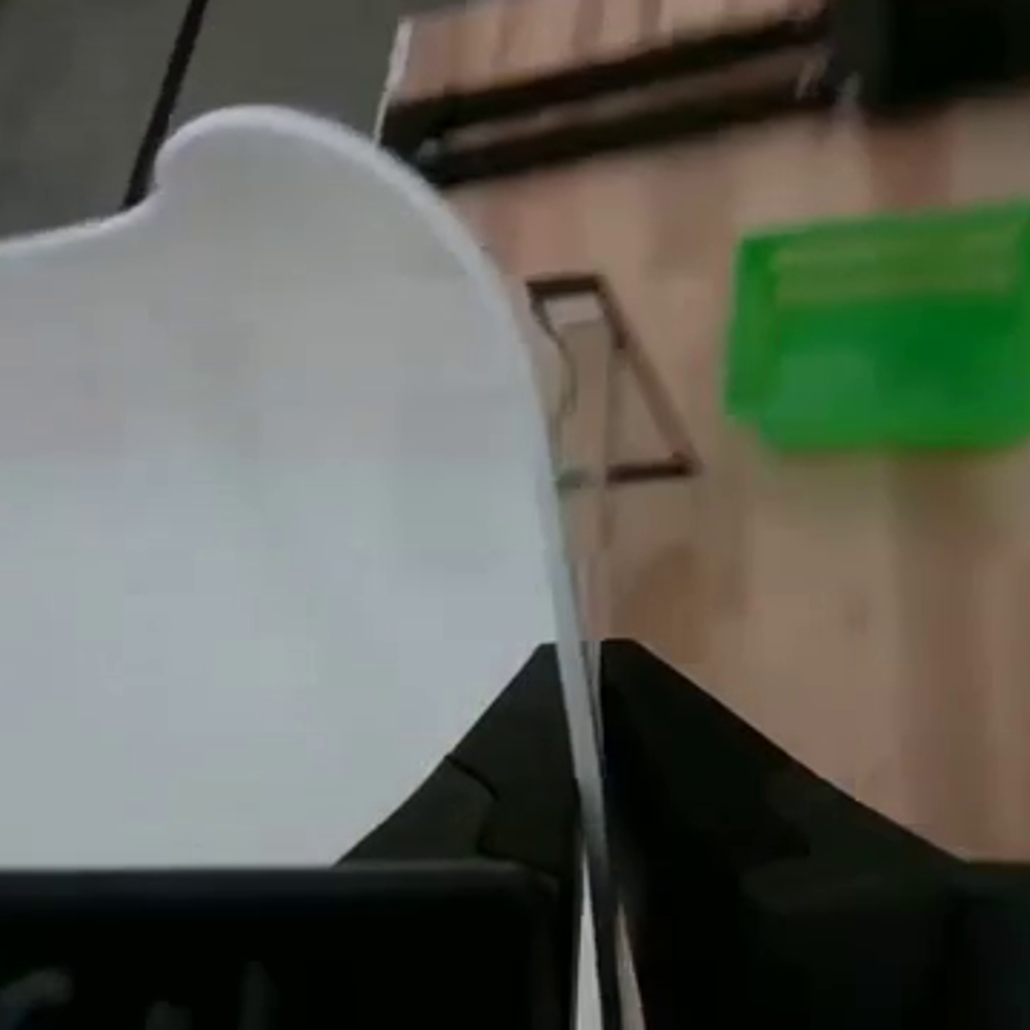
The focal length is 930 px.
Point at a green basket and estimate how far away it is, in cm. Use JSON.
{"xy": [905, 316], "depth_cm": 49.6}
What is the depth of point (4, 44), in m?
2.88
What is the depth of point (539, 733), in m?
0.08
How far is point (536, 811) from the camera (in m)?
0.07
